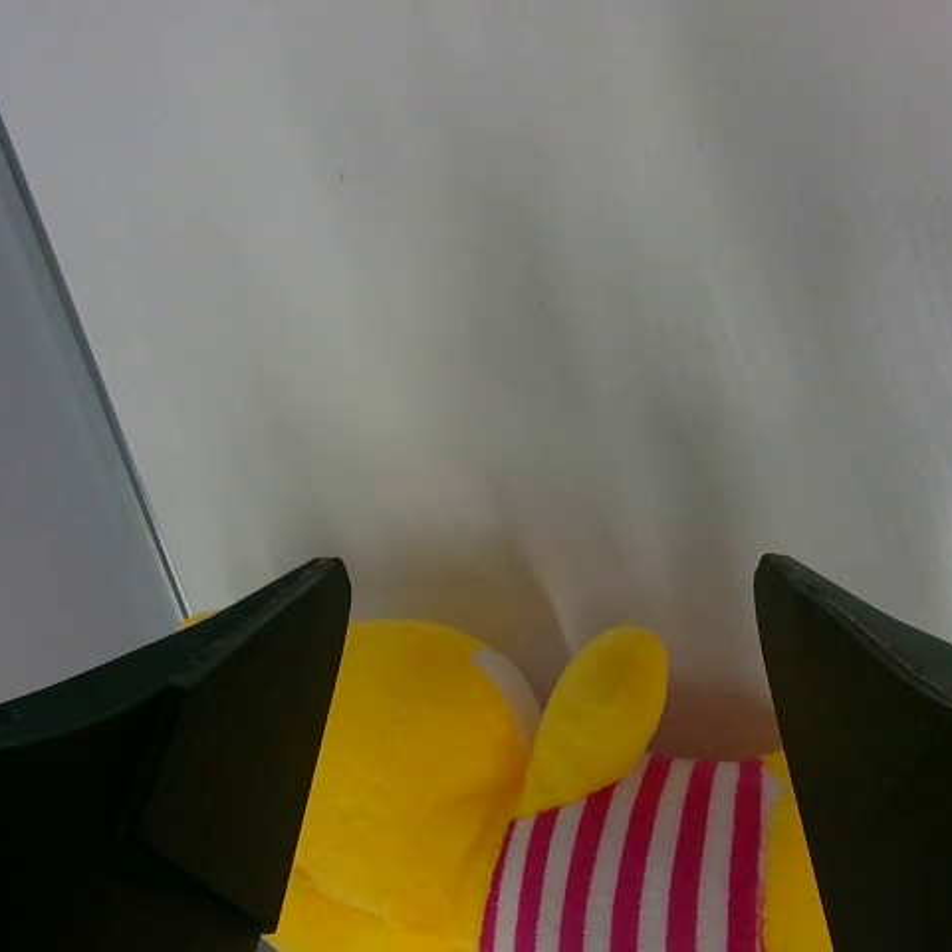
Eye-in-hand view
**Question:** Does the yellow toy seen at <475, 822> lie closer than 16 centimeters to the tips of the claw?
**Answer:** yes

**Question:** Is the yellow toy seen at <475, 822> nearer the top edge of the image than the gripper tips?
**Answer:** no

